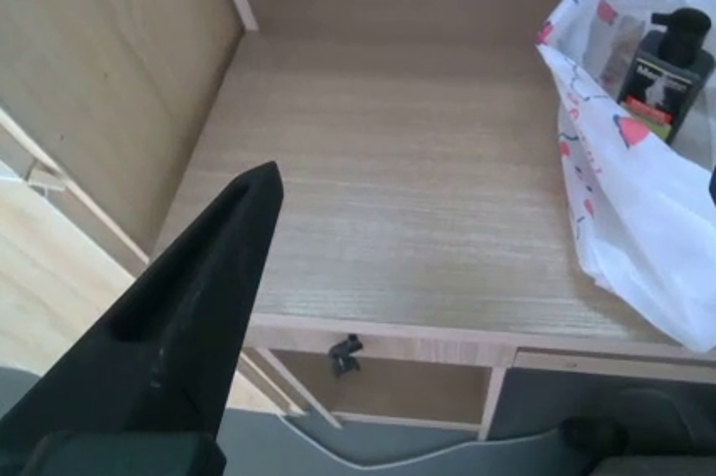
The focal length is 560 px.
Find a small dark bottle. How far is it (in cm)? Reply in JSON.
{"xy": [671, 66], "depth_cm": 44.9}
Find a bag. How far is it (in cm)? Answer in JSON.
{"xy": [656, 257], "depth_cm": 38.2}
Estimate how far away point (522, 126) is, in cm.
53.9
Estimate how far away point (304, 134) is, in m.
0.533
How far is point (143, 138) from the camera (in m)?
0.483
